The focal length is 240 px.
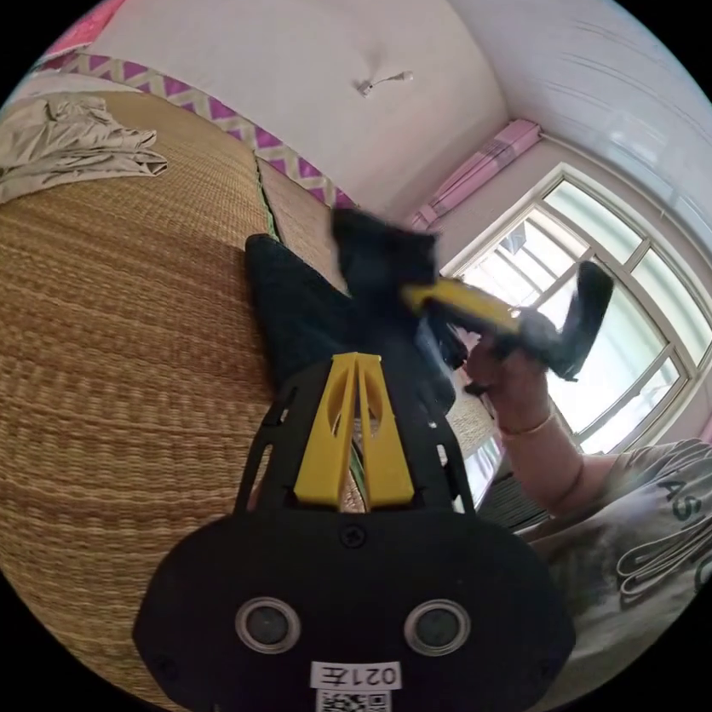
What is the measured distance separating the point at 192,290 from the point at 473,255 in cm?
254.7

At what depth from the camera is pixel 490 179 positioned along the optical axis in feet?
6.509

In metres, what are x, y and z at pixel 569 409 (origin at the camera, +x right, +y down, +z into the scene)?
(1.818, 0.461, 1.539)

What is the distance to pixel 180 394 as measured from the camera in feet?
0.569

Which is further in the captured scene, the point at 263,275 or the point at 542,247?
the point at 542,247

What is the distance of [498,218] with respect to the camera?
193.6 cm

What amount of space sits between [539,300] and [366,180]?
2079mm

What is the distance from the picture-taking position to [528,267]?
198.7 cm

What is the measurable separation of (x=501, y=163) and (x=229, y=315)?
10.209 ft

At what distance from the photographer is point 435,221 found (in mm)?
2348

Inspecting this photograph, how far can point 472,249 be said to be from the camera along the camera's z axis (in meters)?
2.165

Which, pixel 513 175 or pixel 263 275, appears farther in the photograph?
pixel 513 175

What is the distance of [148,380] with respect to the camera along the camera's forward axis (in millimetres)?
155

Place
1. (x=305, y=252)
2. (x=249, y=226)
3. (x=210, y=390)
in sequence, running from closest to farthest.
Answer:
(x=210, y=390), (x=249, y=226), (x=305, y=252)

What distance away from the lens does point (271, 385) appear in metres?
0.266

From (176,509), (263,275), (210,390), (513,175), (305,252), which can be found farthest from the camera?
(513,175)

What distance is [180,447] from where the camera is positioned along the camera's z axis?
0.149 metres

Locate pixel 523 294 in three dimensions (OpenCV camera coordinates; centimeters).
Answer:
(164.2, -60.2, 197.7)

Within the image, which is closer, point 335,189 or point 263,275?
point 263,275

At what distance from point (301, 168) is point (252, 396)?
2.345 meters

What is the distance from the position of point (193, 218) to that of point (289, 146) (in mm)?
1986

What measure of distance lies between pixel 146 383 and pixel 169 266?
0.173 meters

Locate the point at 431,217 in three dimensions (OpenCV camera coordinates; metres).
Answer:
(0.827, -1.519, 2.312)
